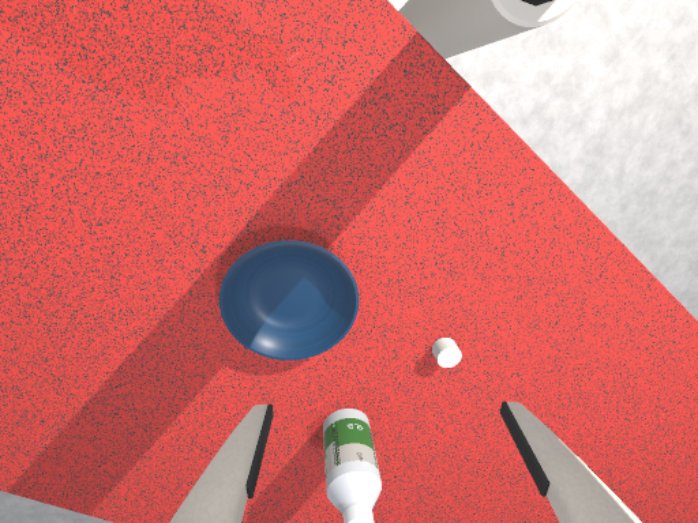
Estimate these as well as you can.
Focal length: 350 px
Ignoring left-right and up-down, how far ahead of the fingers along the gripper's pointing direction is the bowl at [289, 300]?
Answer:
About 24.7cm.
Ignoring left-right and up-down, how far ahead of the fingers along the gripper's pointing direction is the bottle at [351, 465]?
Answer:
About 18.3cm.
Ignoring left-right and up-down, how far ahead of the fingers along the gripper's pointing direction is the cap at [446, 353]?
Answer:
About 25.2cm.
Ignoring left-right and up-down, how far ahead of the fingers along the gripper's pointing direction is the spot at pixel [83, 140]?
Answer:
About 23.2cm.
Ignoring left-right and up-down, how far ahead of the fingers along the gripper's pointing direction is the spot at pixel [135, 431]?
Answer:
About 23.0cm.
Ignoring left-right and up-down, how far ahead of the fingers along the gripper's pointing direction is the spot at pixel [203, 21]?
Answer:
About 24.4cm.
